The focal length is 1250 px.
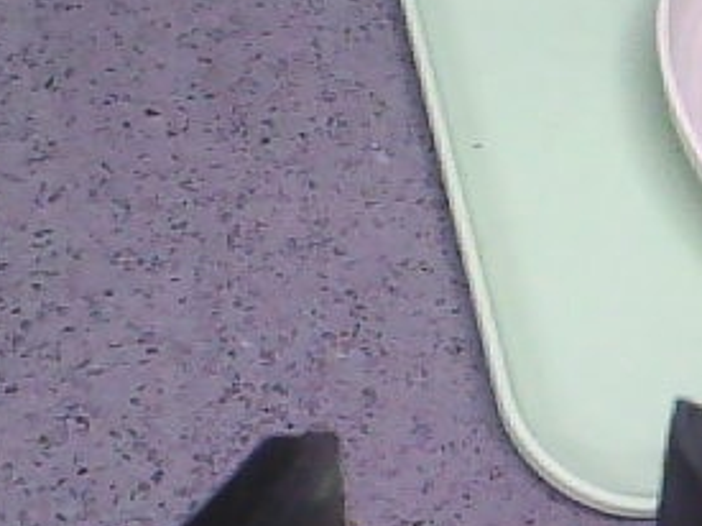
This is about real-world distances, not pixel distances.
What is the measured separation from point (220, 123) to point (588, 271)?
0.11 m

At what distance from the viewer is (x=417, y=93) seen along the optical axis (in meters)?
0.36

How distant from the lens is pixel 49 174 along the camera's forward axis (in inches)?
13.14

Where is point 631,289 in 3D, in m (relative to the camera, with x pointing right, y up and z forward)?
(0.075, -0.007, 0.329)

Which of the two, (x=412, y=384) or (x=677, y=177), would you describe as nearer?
(x=412, y=384)

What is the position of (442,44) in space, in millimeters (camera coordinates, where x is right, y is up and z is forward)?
(27, 65, 370)

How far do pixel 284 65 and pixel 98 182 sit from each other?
0.213 ft

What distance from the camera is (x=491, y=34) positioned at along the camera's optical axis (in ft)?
1.23

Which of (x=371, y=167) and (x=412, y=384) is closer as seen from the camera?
(x=412, y=384)

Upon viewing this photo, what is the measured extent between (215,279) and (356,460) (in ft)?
0.20

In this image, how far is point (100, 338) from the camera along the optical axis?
12.16 inches

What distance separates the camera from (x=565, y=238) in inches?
13.25

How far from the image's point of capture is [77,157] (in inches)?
13.29

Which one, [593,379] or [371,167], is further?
[371,167]

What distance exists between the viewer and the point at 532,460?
0.29 meters

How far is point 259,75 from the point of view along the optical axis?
1.178ft

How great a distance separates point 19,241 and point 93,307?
0.03m

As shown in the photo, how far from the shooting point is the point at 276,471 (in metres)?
0.11

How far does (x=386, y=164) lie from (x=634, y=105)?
0.08m

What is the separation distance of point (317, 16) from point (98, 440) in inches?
5.73

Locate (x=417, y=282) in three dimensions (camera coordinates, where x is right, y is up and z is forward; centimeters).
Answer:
(1.7, -0.5, 32.6)
